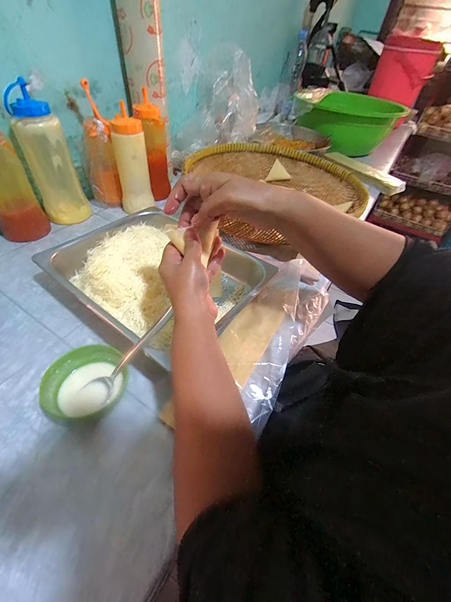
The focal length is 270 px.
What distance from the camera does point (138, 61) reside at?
1.941 feet

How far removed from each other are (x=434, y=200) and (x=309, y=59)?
1.245m

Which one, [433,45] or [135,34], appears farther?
[433,45]

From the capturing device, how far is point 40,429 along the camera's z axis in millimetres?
312

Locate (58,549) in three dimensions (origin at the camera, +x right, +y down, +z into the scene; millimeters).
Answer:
(-150, 224, 241)

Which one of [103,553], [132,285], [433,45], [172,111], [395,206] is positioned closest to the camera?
[103,553]

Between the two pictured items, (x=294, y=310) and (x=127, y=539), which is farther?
(x=294, y=310)

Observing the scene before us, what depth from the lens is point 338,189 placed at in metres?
0.720

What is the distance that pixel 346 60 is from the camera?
167.7 cm

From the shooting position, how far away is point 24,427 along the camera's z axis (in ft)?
1.024

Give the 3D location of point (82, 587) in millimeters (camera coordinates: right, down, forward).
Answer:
(-121, 242, 227)

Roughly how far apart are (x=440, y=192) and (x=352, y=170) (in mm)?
1304

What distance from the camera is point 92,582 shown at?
22.9cm

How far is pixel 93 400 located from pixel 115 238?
283 mm

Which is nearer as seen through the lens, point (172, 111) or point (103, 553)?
point (103, 553)

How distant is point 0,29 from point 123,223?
35.3cm

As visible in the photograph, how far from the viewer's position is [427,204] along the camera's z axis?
6.118 feet

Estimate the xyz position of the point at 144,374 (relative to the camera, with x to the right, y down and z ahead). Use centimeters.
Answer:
(-11.2, 10.1, 36.9)

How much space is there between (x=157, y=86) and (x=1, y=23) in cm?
28.5

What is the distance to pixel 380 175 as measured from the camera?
86.4 centimetres

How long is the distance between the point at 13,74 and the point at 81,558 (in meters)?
0.716

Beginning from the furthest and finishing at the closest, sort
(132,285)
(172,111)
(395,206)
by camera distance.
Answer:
1. (395,206)
2. (172,111)
3. (132,285)

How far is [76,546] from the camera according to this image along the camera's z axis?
24.2cm
